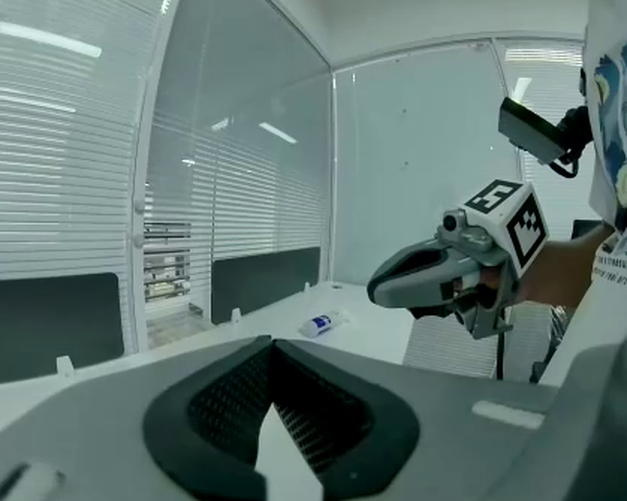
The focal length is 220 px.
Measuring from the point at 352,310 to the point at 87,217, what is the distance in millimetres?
1074

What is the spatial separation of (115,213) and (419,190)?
147.8cm

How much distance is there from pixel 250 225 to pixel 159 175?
419 mm

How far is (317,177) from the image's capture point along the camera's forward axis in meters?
1.365

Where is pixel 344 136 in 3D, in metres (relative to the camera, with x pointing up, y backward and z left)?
(0.802, -1.506, -0.244)

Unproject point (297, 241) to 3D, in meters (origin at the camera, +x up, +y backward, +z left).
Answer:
(0.048, -1.216, 0.087)

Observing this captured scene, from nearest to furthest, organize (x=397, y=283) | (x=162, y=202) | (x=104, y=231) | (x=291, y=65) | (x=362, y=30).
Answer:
(x=397, y=283), (x=104, y=231), (x=162, y=202), (x=291, y=65), (x=362, y=30)

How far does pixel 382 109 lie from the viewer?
1.363m

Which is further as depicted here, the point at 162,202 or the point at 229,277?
the point at 229,277

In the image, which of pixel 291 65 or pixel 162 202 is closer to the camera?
pixel 162 202

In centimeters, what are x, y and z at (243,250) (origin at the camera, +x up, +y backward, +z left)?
(-0.2, -86.2, 27.6)

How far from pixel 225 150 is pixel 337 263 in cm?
111.4

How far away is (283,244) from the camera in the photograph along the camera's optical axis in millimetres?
1102

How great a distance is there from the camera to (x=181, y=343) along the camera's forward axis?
607mm

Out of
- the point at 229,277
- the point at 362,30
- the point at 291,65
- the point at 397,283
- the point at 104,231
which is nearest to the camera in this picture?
the point at 397,283

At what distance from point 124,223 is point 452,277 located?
0.658 meters

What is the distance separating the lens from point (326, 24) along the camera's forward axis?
1397 millimetres

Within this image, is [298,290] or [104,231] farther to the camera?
[298,290]

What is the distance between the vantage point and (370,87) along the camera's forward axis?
1373 mm

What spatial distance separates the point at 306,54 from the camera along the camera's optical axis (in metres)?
1.133

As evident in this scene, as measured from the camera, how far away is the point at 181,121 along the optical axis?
0.555 m

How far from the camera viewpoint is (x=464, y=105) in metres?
1.126

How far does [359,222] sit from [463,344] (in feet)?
3.303
